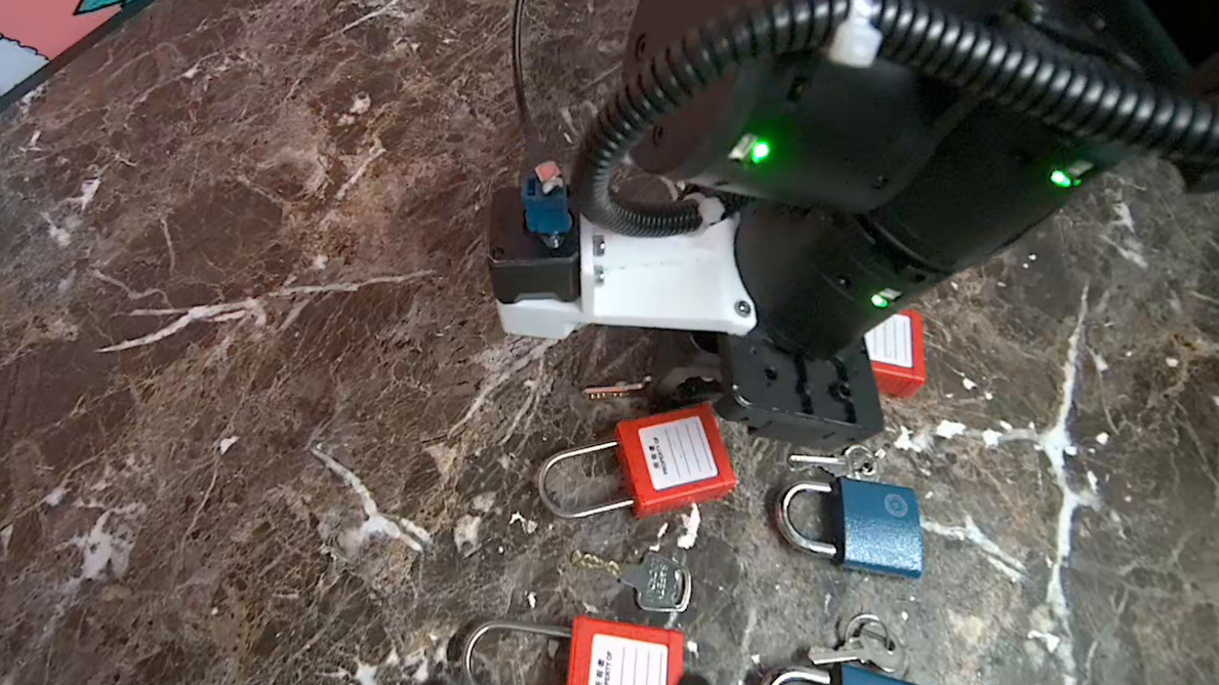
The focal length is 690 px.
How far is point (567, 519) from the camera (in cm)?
31.8
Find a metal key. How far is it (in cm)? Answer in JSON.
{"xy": [657, 576], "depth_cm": 30.6}
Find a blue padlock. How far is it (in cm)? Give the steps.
Position in the image: (877, 547)
Endpoints: (776, 511), (921, 534)
Apparent size = sqrt((921 - 776)^2 + (534 - 511)^2) = 147 px
Actual size: about 6.3 cm
Distance = focal length * actual size / apparent size = 690 * 6.3 / 147 = 29.6 cm
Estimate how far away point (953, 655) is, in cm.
29.8
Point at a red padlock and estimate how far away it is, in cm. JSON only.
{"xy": [678, 474], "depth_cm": 31.0}
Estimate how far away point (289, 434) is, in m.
0.332
